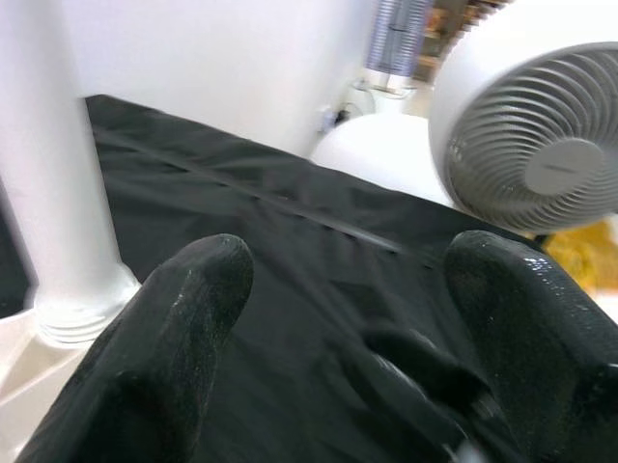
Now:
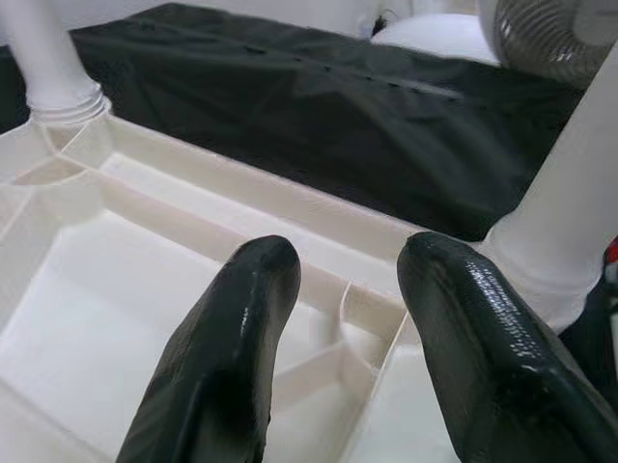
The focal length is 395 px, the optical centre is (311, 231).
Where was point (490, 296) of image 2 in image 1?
on the gripper
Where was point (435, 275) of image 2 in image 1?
on the gripper
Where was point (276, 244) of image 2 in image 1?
on the gripper
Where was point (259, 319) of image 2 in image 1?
on the gripper
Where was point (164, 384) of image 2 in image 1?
on the gripper
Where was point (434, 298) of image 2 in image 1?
on the gripper
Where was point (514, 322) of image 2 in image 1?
on the gripper
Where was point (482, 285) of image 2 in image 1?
on the gripper
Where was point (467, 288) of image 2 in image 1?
on the gripper
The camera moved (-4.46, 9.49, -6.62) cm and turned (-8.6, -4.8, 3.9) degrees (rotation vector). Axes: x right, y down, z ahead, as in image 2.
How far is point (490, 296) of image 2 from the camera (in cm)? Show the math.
Match in image 1: it moves with the camera, so can't triangulate
Estimated depth ≈ 6.4 cm
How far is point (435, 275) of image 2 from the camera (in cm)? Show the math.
Match in image 1: it moves with the camera, so can't triangulate
Estimated depth ≈ 7.5 cm
